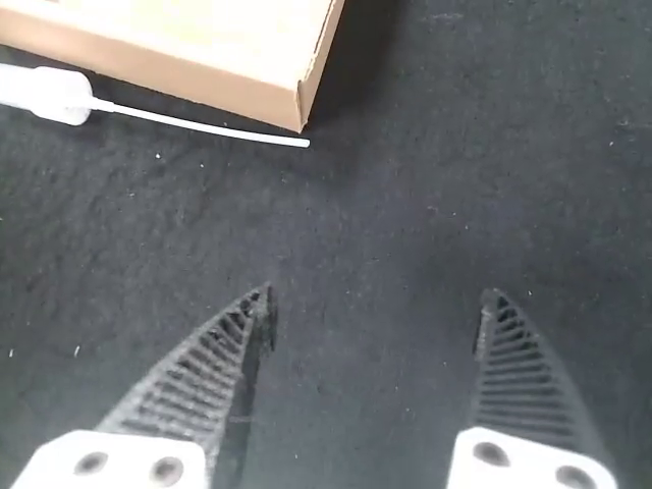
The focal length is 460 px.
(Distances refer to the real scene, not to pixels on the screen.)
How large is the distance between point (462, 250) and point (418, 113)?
2.58 inches

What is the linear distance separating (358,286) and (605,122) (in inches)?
5.27

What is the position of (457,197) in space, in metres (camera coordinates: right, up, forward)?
(0.062, 0.019, 0.209)

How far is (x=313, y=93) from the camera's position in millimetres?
199

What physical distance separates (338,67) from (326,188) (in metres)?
0.057

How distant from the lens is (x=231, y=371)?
0.099 meters

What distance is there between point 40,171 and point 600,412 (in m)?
0.274

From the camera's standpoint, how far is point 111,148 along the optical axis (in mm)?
216

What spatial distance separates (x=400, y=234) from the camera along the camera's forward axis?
208mm

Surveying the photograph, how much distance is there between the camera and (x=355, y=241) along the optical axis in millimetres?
209

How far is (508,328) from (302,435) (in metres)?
0.126

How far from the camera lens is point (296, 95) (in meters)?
0.173

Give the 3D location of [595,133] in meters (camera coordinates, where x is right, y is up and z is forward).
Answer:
(0.123, 0.048, 0.209)

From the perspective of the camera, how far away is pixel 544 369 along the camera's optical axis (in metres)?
0.097

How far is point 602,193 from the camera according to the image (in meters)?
0.207

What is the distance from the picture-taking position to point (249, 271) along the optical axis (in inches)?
8.25

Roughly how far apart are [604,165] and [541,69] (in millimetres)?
52

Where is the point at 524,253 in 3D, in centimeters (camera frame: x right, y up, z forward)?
(9.0, -0.6, 20.6)
